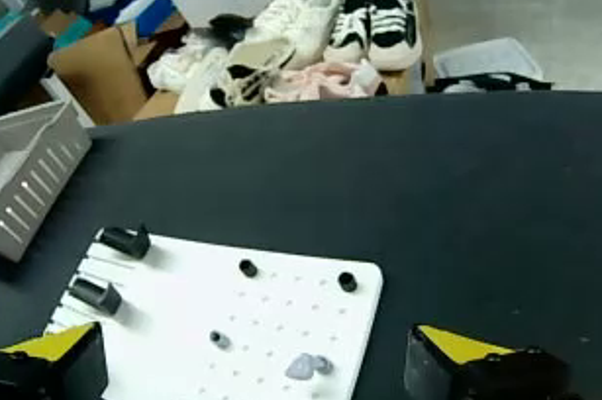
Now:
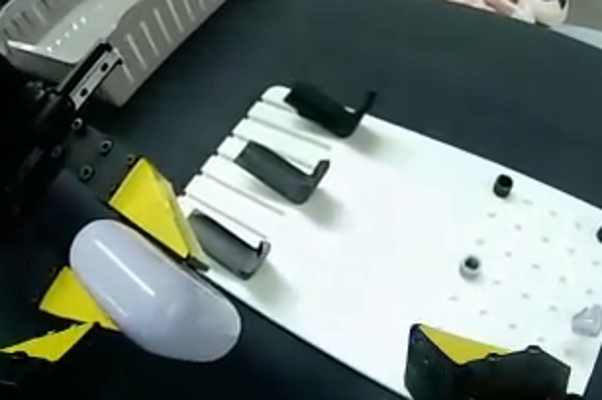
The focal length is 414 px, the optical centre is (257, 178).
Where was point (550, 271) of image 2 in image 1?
[293, 329]
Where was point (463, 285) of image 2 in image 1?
[220, 354]
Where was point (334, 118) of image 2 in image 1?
[127, 248]
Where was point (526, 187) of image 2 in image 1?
[273, 262]
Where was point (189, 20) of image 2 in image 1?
[54, 182]
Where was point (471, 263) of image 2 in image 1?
[215, 337]
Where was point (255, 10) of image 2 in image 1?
[103, 160]
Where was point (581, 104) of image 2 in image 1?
[345, 165]
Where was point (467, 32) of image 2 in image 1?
[250, 133]
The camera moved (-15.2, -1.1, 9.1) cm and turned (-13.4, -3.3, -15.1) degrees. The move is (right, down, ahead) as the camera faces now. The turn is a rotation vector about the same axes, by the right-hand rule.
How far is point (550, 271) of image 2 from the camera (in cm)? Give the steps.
In image 1: (293, 329)
Lens distortion: too large to triangulate
Depth ≈ 19.6 cm
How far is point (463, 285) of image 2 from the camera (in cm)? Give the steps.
In image 1: (220, 354)
Lens distortion: too large to triangulate
Depth ≈ 21.0 cm
